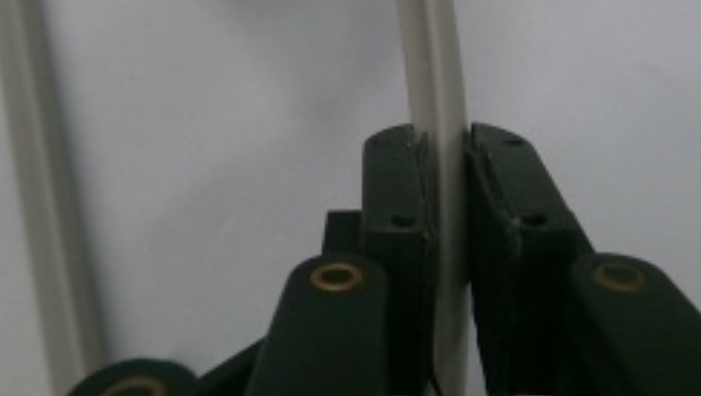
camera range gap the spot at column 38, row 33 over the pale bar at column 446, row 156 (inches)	1.8
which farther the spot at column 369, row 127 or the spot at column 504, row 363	spot at column 369, row 127
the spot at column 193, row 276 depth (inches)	5.1
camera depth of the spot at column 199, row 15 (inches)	5.6
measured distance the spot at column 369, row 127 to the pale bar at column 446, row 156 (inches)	1.7
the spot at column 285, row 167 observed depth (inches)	5.3
